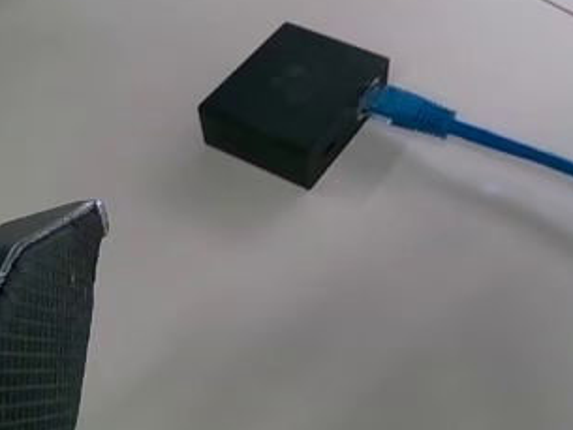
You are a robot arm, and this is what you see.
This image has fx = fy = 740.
Which is closer to the camera if you compare the surface at (0, 297) and the surface at (316, 27)? Answer in a sentence.

The surface at (0, 297) is the nearer one.

Which is closer to the camera if you compare the surface at (314, 62) and the surface at (6, 399)? Answer in a sentence.

The surface at (6, 399) is the nearer one.

Which is closer to the camera if you compare the surface at (8, 286) and the surface at (218, 415)? Answer in a sentence.

The surface at (8, 286) is the nearer one.

